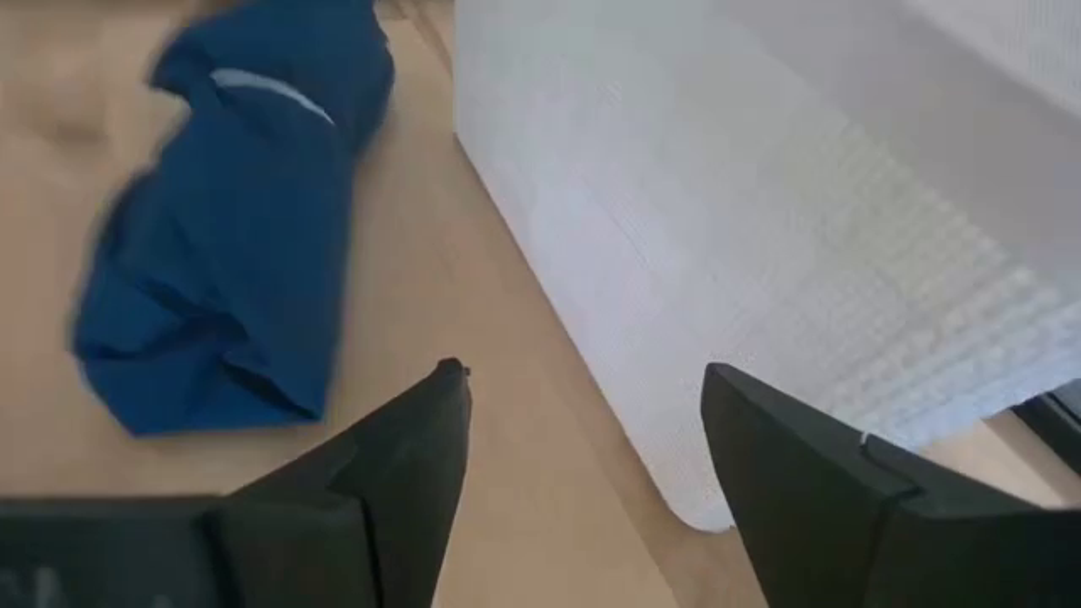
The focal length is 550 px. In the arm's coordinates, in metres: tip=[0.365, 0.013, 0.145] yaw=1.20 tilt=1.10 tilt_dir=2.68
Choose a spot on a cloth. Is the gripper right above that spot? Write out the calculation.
Cloth: at (237, 254)
Spot straight below the gripper: (495, 600)
Offset right in the picture ≈ -0.119 m
Offset up in the picture ≈ 0.099 m
Picture right, in the arm's axes = (cos(yaw), sin(yaw)) = (cos(1.20), sin(1.20)) = (0.362, 0.932)
Picture up, in the arm's axes = (-sin(yaw), cos(yaw)) = (-0.932, 0.362)
Move = offset right * picture right + offset up * picture up = -0.119 * (0.362, 0.932) + 0.099 * (-0.932, 0.362) = (-0.135, -0.075) m
Goal = tip + move = (0.365, 0.013) + (-0.135, -0.075) = (0.230, -0.062) m
Distance to move = sqrt((-0.135)^2 + (-0.075)^2) = 0.154 m
Lined up (within 0.02 m)? 0.154 >= 0.02, so no
